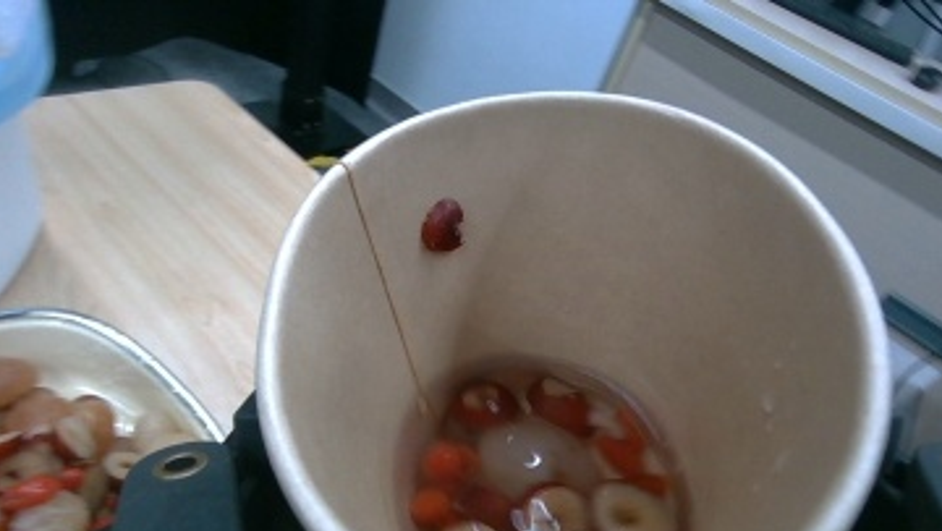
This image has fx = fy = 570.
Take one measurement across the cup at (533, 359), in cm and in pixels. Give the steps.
Physical size ≈ 7.6 cm
Opposite edges: (260, 359), (885, 359)
Size in the image = 885 - 260 = 625 px
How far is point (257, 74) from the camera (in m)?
1.696
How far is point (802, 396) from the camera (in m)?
0.081
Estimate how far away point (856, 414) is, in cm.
6.6
